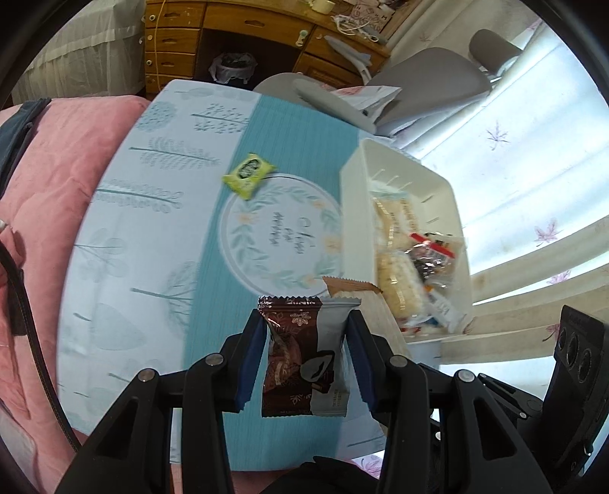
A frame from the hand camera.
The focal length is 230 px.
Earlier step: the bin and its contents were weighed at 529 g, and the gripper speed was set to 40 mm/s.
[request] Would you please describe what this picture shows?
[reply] A gripper holds a wrapped snack above a table with a blue and white leaf-patterned cloth, near a white bin of packaged items, with a chair, a wooden desk and a curtain around it.
[request] Depth of the grey chair near x=430, y=80 from the viewer in m?
[reply] Approximately 0.472 metres.
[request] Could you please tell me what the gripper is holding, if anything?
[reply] A brown and silver wrapped snack
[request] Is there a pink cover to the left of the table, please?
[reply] Yes, there is a pink cover to the left of the table.
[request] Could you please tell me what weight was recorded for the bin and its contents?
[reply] 529 g
